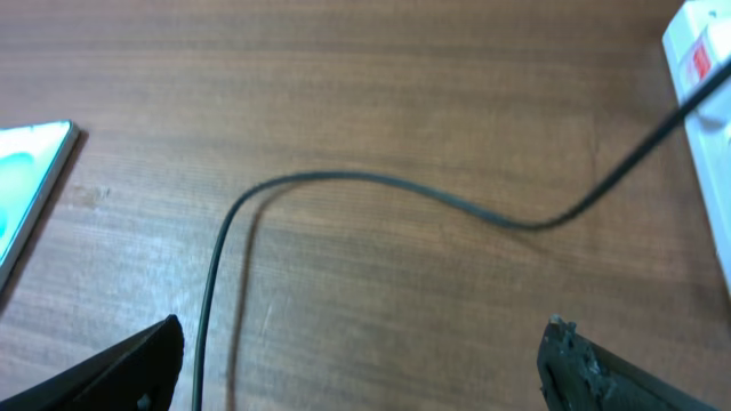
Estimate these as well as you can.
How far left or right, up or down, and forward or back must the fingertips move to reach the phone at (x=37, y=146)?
left by 0.228 m, up by 0.002 m, forward by 0.176 m
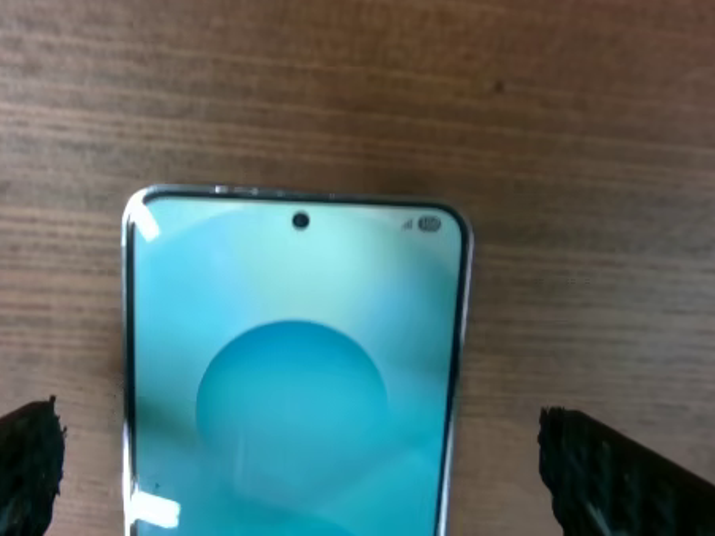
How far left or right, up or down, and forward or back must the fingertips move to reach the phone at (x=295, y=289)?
left by 0.003 m, up by 0.017 m, forward by 0.024 m
